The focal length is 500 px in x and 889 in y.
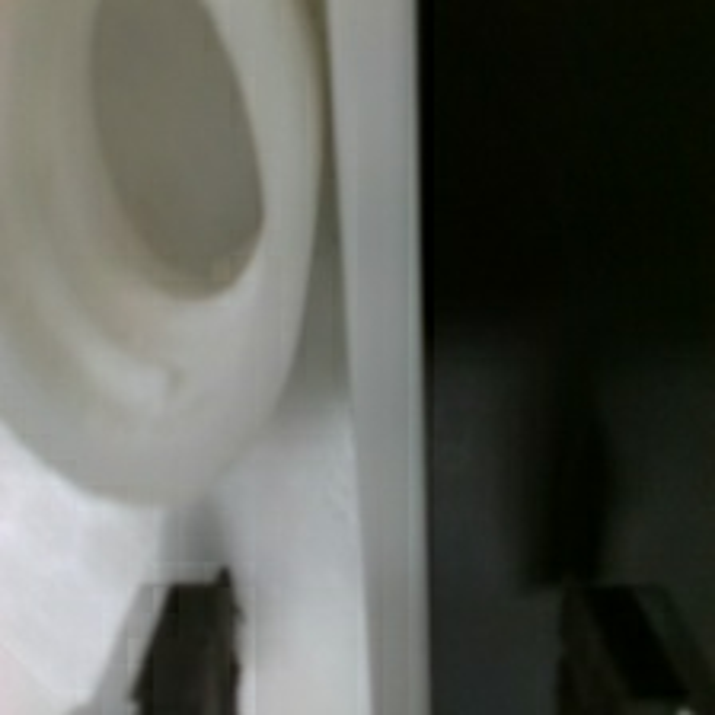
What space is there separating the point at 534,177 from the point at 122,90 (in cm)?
5.8

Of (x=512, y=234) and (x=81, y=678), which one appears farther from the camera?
(x=81, y=678)

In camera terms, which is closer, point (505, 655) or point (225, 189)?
point (225, 189)

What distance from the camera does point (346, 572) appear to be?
8.8cm

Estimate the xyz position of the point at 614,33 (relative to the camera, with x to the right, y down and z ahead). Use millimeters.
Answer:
(34, -24, 68)

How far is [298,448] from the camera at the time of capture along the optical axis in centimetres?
8.3

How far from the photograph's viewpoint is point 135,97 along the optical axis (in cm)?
6.9

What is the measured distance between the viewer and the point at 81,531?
0.09m

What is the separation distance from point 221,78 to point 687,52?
0.06m

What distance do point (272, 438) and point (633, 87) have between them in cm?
6.1

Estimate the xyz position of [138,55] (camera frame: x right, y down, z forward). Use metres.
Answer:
(-0.030, -0.022, 0.068)

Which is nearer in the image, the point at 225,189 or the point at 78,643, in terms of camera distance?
the point at 225,189

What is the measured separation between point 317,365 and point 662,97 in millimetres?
53

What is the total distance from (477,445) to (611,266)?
0.082 ft

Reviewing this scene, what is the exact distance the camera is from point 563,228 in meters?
0.07

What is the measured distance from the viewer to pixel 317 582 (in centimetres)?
8.9

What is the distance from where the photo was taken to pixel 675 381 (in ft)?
0.27

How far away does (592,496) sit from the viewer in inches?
3.40

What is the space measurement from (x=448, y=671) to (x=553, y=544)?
2.3 centimetres

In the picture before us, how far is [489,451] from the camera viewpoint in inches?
3.28

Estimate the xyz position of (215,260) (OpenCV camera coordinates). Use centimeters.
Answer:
(-2.2, -0.8, 7.4)
